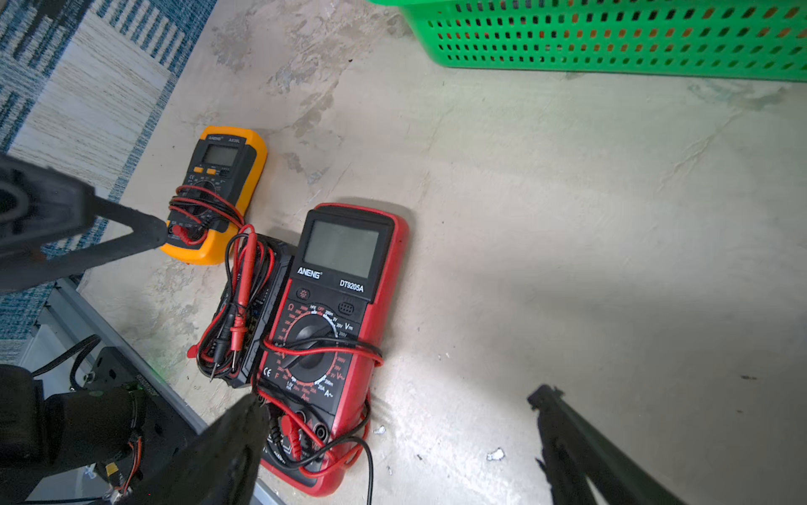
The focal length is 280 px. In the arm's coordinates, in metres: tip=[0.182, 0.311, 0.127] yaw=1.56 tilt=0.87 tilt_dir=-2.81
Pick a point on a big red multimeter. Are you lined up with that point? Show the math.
Big red multimeter: at (345, 314)
Where the gripper would land if lowered straight down: (461, 384)
Error right in the image ≈ -0.075 m
Error up in the image ≈ 0.042 m
Image right, in the arm's axes = (cos(yaw), sin(yaw)) = (cos(1.56), sin(1.56)) = (0.011, 1.000)
Image up, in the arm's axes = (-sin(yaw), cos(yaw)) = (-1.000, 0.011)
Move = error right · image right + error up · image up = -0.075 · (0.011, 1.000) + 0.042 · (-1.000, 0.011) = (-0.043, -0.075) m
Goal = tip + move = (0.182, 0.311) + (-0.043, -0.075) = (0.139, 0.236) m
Distance to move = √((-0.043)² + (-0.075)²) = 0.086 m
Lined up (within 0.02 m)? 0.086 ≥ 0.02, so no
